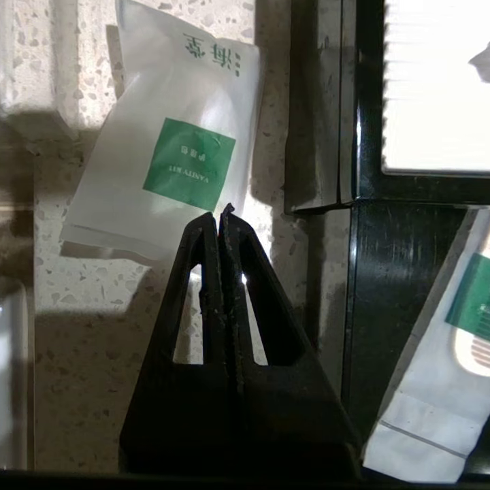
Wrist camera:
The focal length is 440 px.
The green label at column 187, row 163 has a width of 2.9 centimeters.
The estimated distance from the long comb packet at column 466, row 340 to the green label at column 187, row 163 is 12.6 centimeters.
